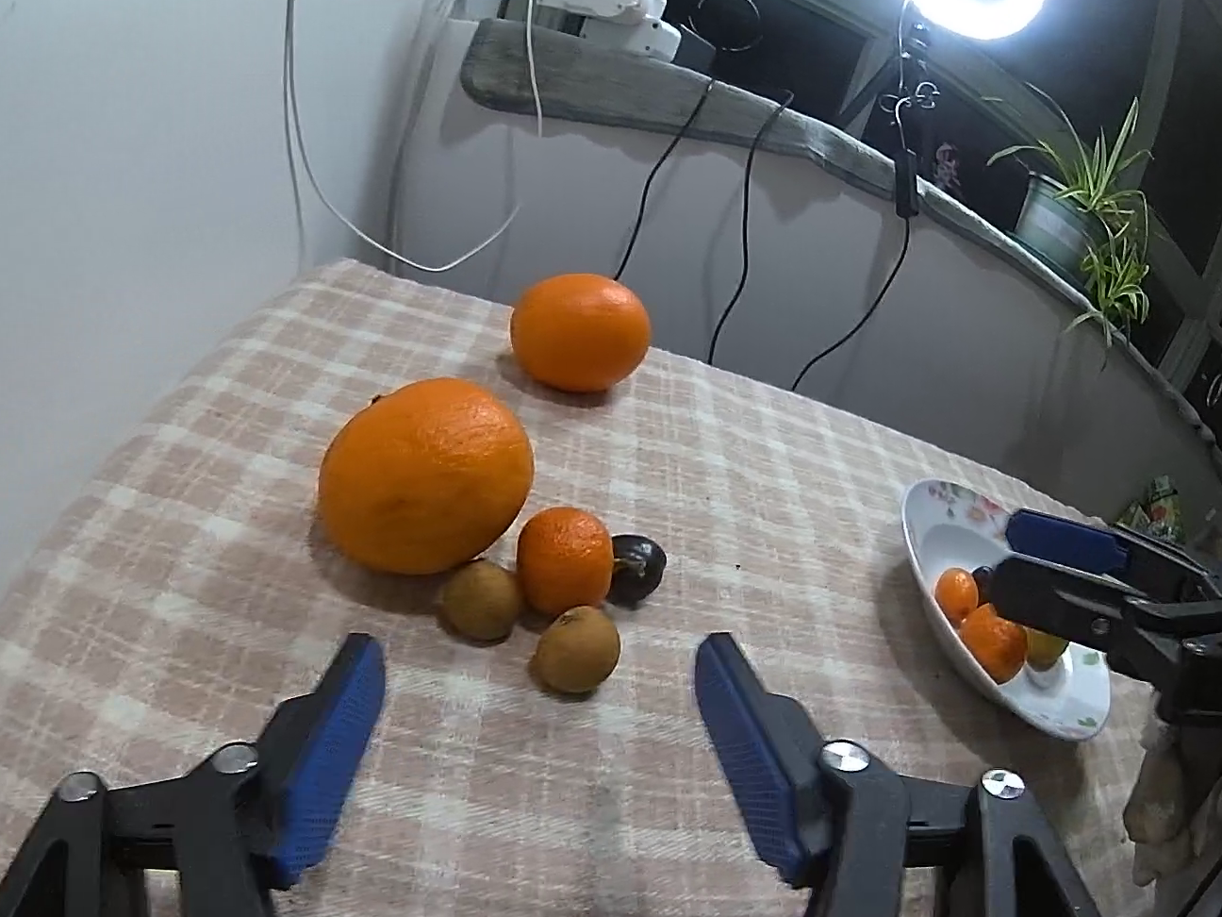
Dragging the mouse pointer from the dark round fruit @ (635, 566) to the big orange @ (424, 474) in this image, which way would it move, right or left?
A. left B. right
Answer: A.
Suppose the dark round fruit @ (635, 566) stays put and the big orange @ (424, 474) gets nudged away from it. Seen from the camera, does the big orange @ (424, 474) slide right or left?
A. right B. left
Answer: B.
